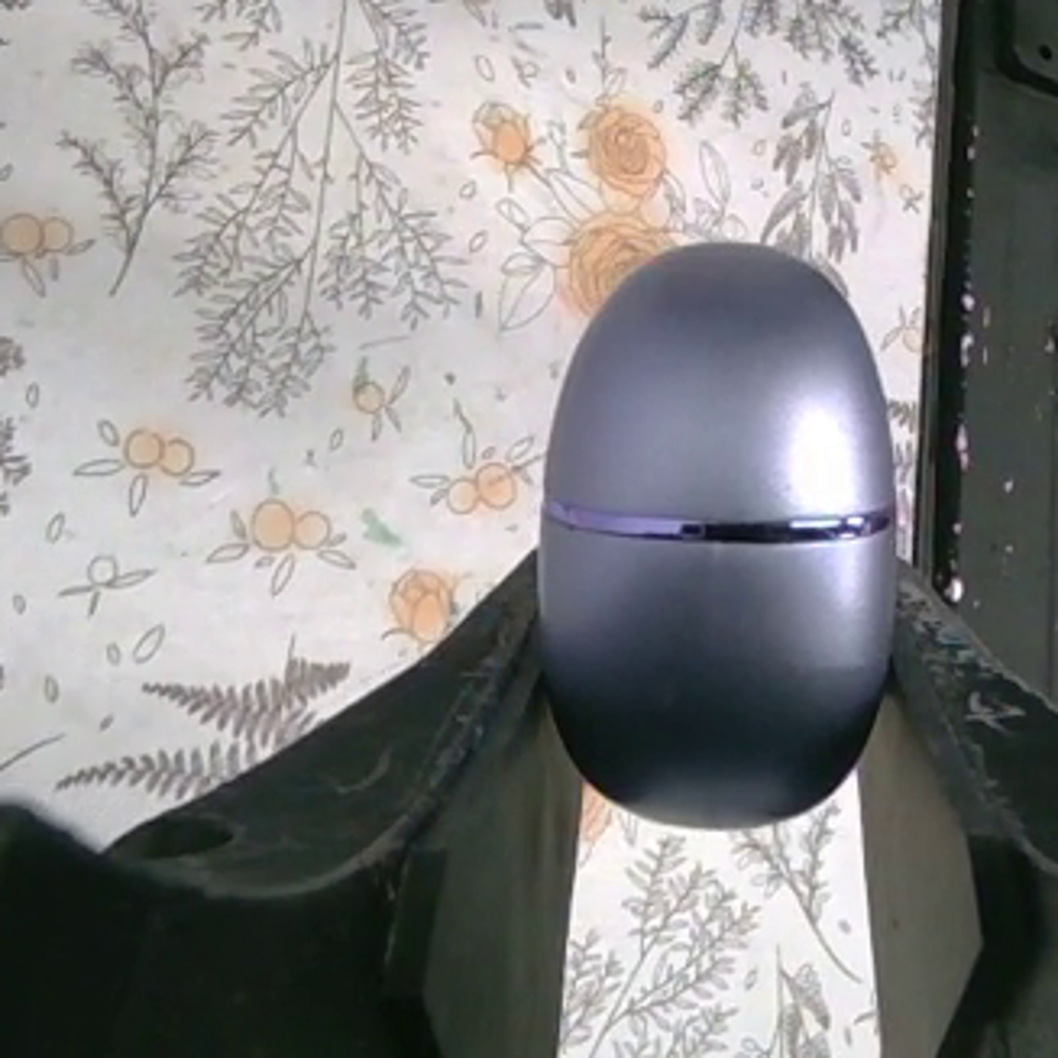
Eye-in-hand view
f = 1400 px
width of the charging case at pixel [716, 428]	2.6 cm.
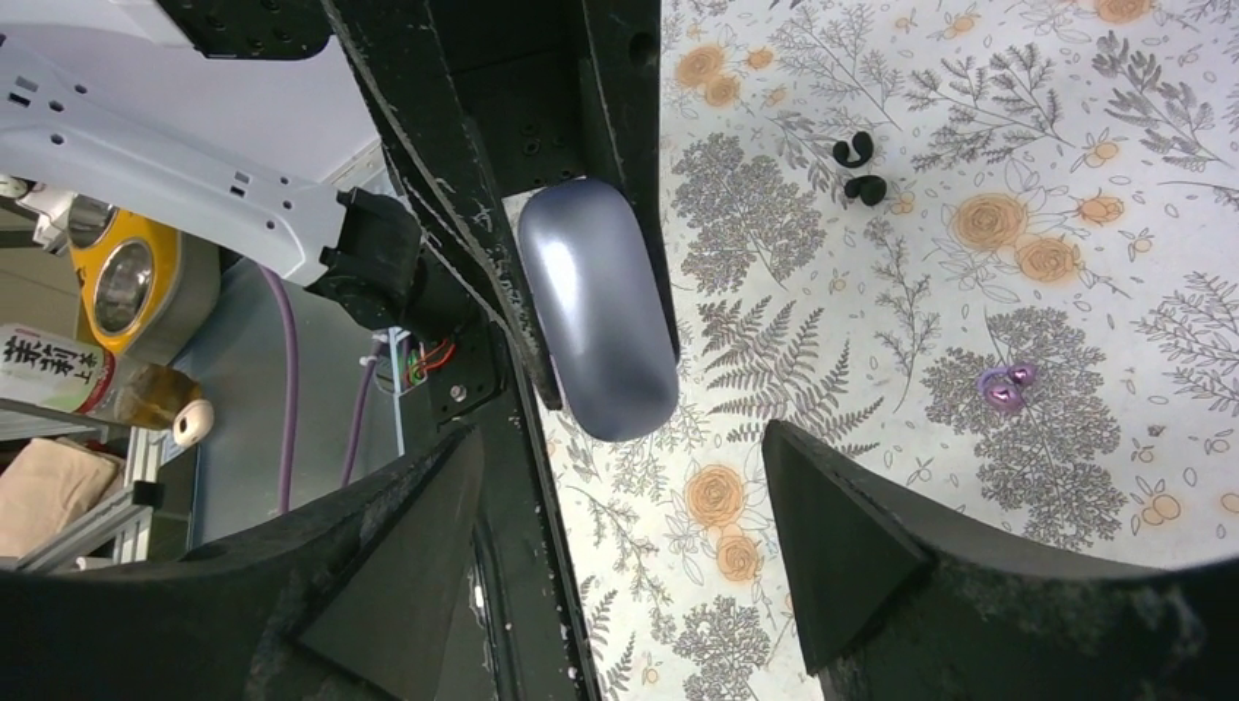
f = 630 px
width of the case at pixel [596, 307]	2.7 cm.
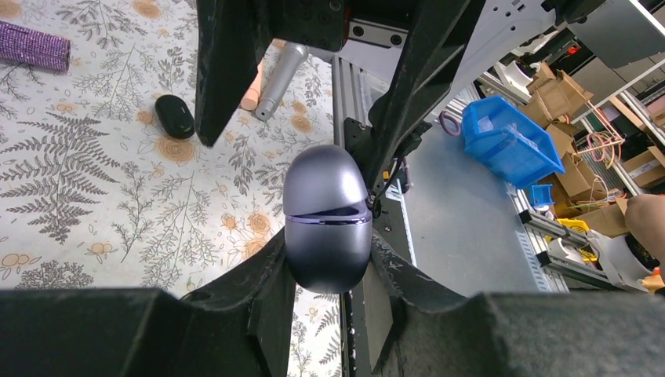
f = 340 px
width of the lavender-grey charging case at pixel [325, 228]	2.6 cm.
